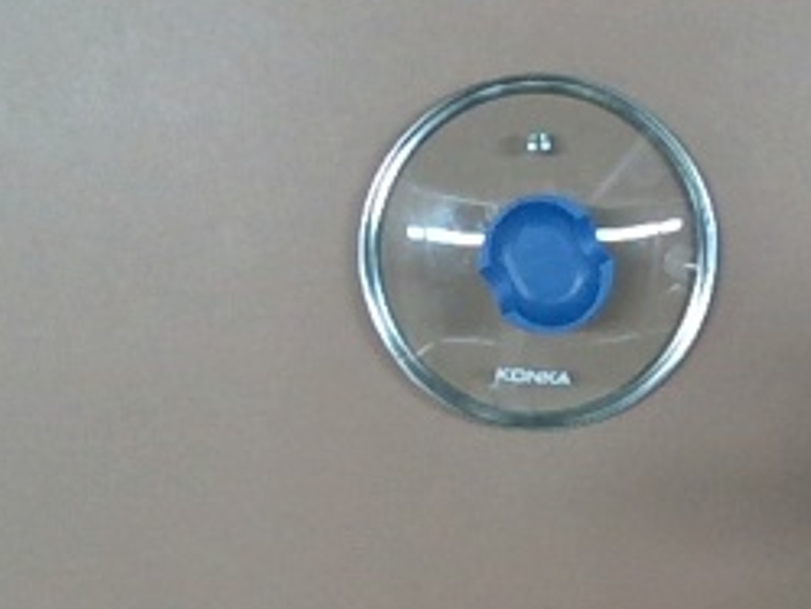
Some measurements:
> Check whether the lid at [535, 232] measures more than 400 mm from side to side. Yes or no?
no
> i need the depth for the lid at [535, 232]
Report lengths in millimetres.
559 mm
